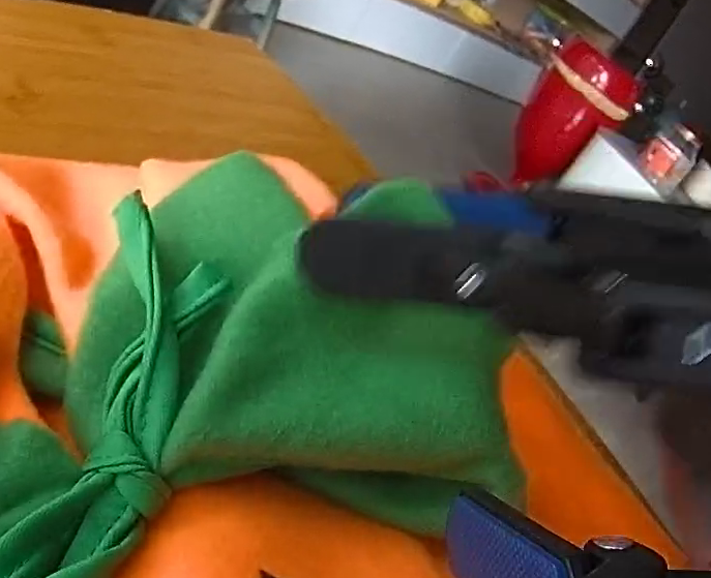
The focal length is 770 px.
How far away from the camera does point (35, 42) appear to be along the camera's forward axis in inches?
13.86

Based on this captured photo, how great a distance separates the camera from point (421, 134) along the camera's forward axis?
2.491 metres

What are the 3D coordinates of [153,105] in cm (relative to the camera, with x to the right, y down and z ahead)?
(-9.8, -9.2, 37.2)

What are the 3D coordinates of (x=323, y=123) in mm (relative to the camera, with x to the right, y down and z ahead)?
(-18, -103, 480)

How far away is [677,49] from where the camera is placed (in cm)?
450.1

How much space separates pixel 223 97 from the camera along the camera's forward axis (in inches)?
16.79

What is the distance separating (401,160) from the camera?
7.253 feet

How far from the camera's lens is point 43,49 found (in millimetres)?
353

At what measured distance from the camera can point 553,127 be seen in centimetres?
208.2

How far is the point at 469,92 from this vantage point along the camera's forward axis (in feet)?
11.128

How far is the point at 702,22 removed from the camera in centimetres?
443.5

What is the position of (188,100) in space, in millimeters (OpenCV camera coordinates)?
(-86, -100, 398)
